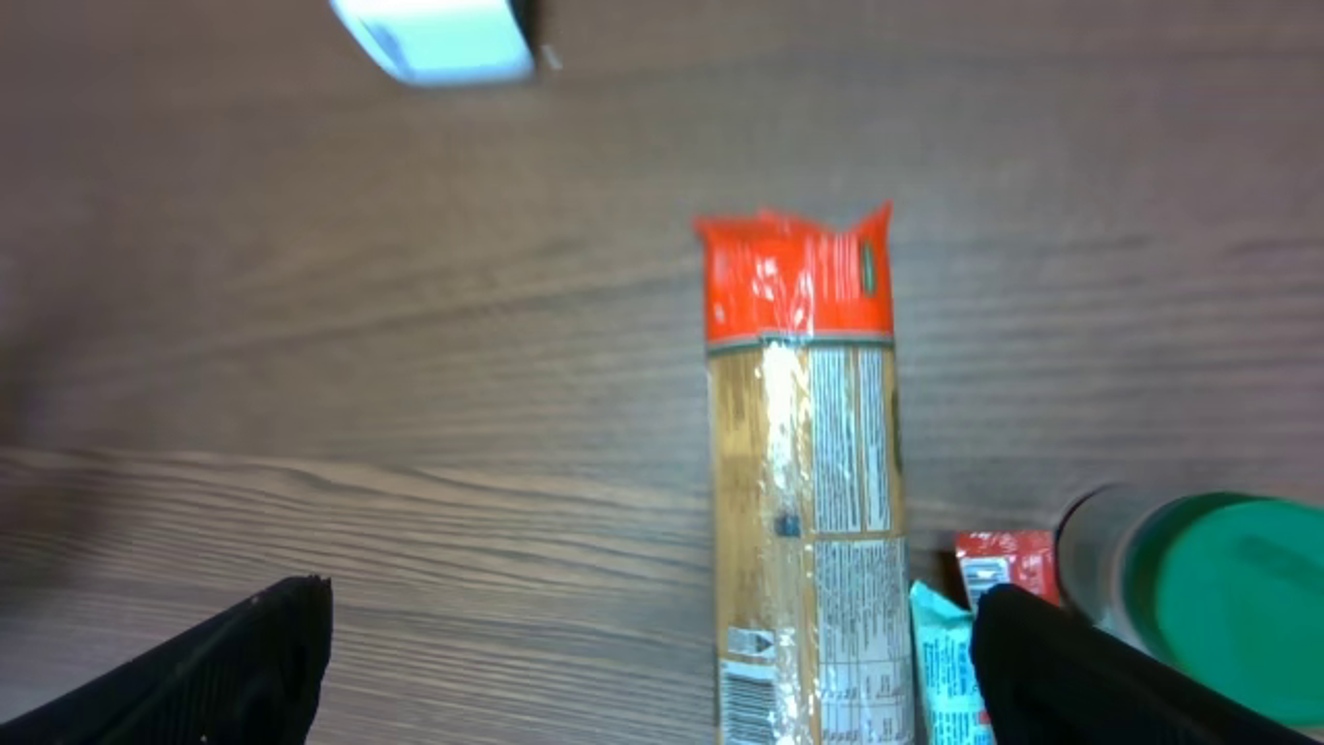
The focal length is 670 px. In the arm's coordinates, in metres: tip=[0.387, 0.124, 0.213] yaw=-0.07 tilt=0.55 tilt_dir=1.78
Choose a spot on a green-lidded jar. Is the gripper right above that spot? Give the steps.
Green-lidded jar: at (1188, 568)
Spot straight below the gripper: (735, 497)
Error right in the picture ≈ 0.141 m
Error up in the picture ≈ -0.014 m
Picture right, in the arm's axes = (cos(yaw), sin(yaw)) = (cos(-0.07), sin(-0.07)) = (0.998, -0.070)
Picture up, in the arm's axes = (-sin(yaw), cos(yaw)) = (0.070, 0.998)
Move = error right × picture right + error up × picture up = 0.141 × (0.998, -0.070) + (-0.014) × (0.070, 0.998) = (0.140, -0.024) m
Goal = tip + move = (0.387, 0.124) + (0.140, -0.024) = (0.527, 0.100) m
Length of the move = √(0.140² + (-0.024)²) = 0.142 m
Lined up (within 0.02 m)? 0.142 ≥ 0.02, so no
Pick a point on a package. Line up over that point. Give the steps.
Package: at (816, 690)
Spot straight below the gripper: (735, 497)
Error right in the picture ≈ 0.032 m
Error up in the picture ≈ -0.075 m
Picture right, in the arm's axes = (cos(yaw), sin(yaw)) = (cos(-0.07), sin(-0.07)) = (0.998, -0.070)
Picture up, in the arm's axes = (-sin(yaw), cos(yaw)) = (0.070, 0.998)
Move = error right × picture right + error up × picture up = 0.032 × (0.998, -0.070) + (-0.075) × (0.070, 0.998) = (0.027, -0.077) m
Goal = tip + move = (0.387, 0.124) + (0.027, -0.077) = (0.414, 0.047) m
Length of the move = √(0.027² + (-0.077)²) = 0.082 m
Lined up before the move (within 0.02 m)? 0.082 ≥ 0.02, so no
